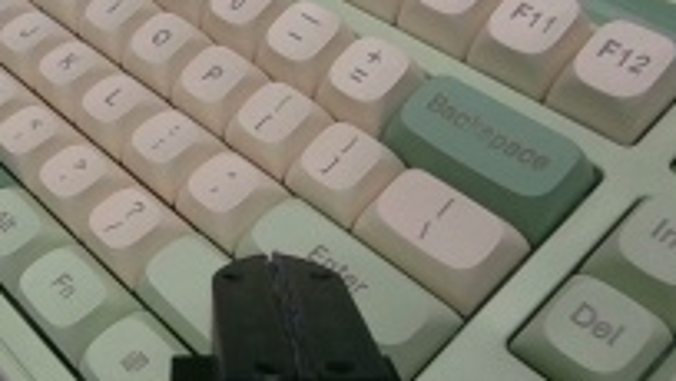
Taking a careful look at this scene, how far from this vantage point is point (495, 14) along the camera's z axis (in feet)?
0.511

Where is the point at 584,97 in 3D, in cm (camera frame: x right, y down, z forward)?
(4.5, -1.7, 14.7)

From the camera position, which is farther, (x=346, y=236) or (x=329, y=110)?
(x=329, y=110)

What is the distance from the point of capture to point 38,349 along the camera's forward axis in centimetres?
13.1

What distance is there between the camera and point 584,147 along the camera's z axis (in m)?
0.146

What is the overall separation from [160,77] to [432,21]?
2.40 inches

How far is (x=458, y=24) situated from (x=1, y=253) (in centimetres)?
10.6

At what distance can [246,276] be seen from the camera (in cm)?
9.7

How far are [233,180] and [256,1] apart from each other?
4.8cm

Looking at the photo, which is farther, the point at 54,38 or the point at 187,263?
the point at 54,38

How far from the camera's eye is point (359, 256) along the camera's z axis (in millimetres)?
133

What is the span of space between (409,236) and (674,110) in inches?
2.22

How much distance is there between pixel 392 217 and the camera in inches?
5.36

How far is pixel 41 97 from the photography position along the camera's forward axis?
171 mm

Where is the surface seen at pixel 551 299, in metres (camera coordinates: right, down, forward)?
(0.036, 0.019, 0.132)

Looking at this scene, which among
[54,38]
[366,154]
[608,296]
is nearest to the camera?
[608,296]

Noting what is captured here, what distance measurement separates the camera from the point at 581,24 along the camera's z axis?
15.3cm

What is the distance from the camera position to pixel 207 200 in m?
0.142

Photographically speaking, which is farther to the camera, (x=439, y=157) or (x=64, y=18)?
(x=64, y=18)

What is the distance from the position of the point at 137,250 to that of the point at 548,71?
0.087m

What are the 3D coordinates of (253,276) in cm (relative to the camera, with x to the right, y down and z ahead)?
(-1.2, 1.2, 9.8)

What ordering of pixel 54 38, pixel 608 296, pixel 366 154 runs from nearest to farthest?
pixel 608 296
pixel 366 154
pixel 54 38
